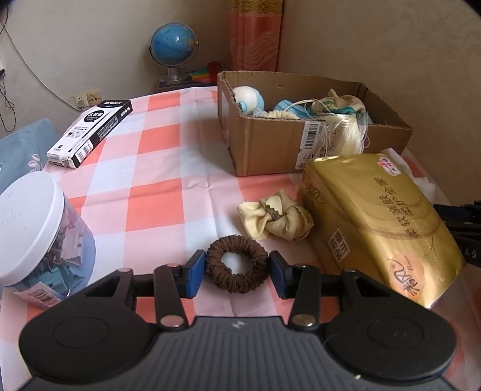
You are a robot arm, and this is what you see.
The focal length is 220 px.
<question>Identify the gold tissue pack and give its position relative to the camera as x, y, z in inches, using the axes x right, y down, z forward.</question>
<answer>(3.3, 0.5, 4.6)</answer>
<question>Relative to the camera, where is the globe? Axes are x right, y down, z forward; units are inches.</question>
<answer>(-10.5, -26.0, 29.0)</answer>
